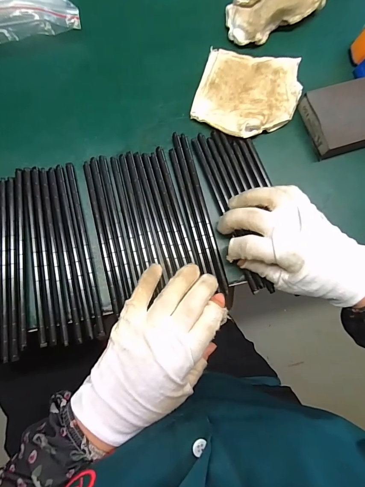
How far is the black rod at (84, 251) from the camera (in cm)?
28.1
